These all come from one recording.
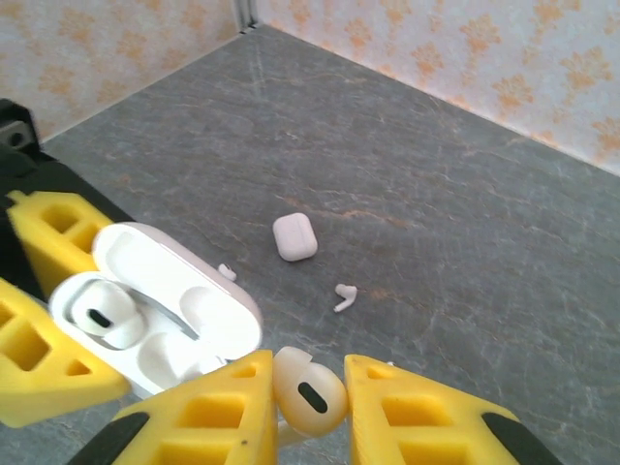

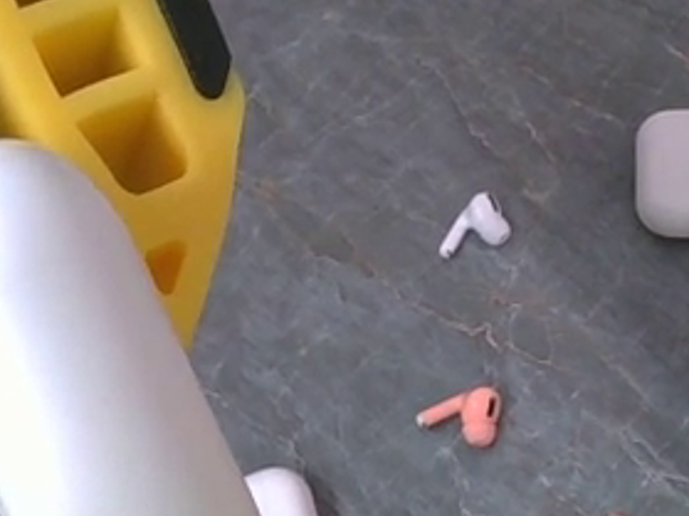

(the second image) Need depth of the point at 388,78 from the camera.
46.7 cm.
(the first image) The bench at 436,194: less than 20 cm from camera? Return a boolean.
False
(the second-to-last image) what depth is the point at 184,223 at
47.5 cm.
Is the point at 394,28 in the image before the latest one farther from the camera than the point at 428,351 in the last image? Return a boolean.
True
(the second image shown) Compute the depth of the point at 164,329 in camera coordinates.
9.9 cm.
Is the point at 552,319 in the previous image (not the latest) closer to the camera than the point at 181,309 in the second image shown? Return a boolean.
False
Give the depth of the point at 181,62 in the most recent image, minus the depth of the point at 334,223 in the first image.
-34.8 cm.
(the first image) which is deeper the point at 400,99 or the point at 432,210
The point at 400,99.
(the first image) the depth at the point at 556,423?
32.6 cm.
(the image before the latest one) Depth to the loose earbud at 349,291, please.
39.6 cm.
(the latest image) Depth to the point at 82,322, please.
9.3 cm.
